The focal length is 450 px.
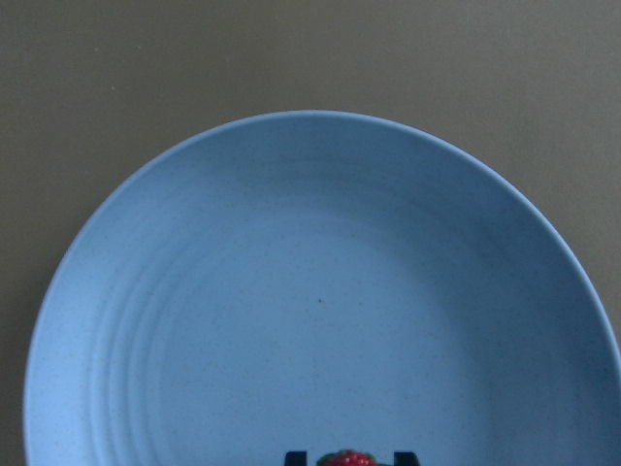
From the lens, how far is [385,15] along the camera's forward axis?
0.664 ft

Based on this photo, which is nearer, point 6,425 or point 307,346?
point 307,346

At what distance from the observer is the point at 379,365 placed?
181mm

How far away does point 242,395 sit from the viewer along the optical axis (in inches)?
7.40

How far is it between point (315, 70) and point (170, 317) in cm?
12.7

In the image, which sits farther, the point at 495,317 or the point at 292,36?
the point at 292,36

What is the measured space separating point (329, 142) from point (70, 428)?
0.151 meters

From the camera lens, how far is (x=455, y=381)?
6.93 inches

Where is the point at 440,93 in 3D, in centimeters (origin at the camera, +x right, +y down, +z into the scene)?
(5.6, -6.0, 19.5)

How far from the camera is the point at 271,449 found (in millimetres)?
184

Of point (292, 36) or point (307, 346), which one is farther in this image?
point (292, 36)

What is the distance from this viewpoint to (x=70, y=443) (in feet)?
0.575

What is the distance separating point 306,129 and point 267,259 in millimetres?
57

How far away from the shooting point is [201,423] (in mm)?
188

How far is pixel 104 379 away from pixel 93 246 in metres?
0.055

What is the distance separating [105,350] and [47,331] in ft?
0.076

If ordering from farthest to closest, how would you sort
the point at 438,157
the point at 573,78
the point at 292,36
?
1. the point at 292,36
2. the point at 573,78
3. the point at 438,157

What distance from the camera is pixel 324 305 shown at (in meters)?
0.187

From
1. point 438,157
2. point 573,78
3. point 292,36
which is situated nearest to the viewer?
point 438,157

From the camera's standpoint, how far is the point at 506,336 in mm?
171

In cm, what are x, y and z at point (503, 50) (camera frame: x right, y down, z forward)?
(8.2, -7.8, 19.2)

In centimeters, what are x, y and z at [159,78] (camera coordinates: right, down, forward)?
(-7.4, -7.4, 21.7)
